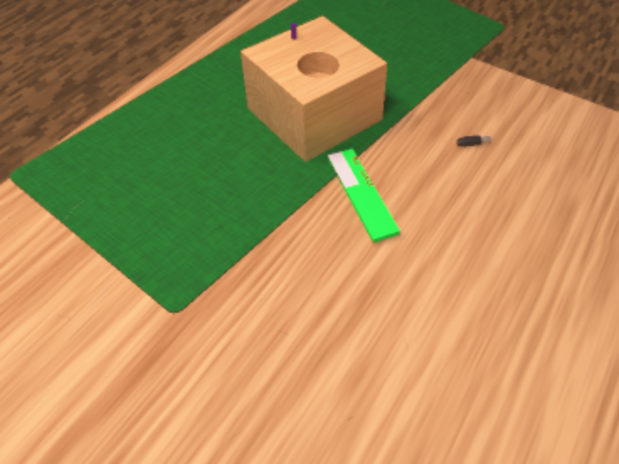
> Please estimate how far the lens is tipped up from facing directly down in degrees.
38
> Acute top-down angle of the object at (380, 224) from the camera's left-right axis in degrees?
70
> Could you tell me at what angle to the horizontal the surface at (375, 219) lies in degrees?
1
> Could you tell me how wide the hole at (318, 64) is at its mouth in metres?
0.037
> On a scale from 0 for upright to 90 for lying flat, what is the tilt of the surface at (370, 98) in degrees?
0
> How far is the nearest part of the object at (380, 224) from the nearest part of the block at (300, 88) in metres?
0.010
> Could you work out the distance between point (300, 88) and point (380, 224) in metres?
0.133
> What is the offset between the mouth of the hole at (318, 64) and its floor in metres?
0.023
